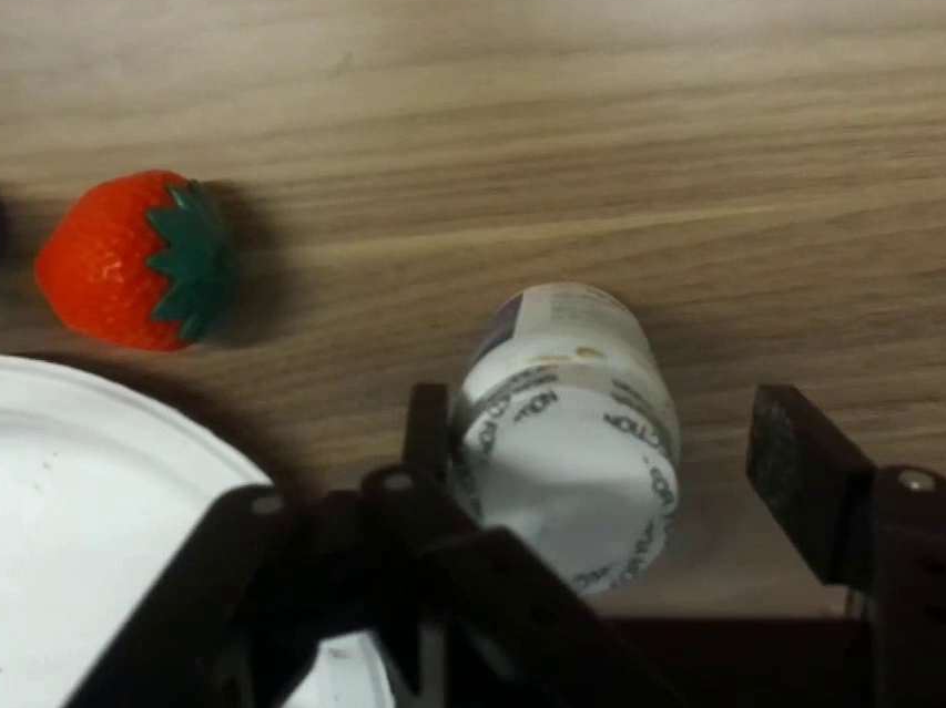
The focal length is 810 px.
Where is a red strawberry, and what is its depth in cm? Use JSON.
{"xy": [114, 266], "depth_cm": 18.7}
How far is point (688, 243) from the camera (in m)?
0.210
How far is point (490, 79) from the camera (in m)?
0.208
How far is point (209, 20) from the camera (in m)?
0.215
